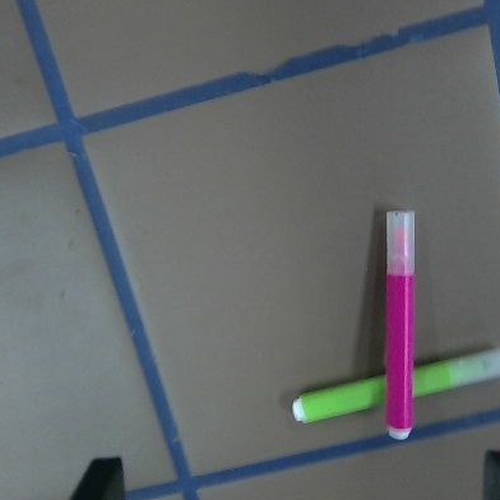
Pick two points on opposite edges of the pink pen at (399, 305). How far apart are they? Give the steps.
Physical size ≈ 13.3 cm
Endpoints: (399, 212), (399, 439)
Apparent size = 439 − 212 = 227 px
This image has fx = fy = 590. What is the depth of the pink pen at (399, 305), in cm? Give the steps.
Distance from the camera = focal length × physical size ÷ apparent size = 590 × 13.3 ÷ 227 = 34.6 cm
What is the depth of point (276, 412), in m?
0.380
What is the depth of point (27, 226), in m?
0.349
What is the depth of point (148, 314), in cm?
36.3
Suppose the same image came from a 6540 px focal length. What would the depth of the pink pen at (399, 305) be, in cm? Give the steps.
Distance from the camera = focal length × physical size ÷ apparent size = 6540 × 13.3 ÷ 227 = 383.2 cm
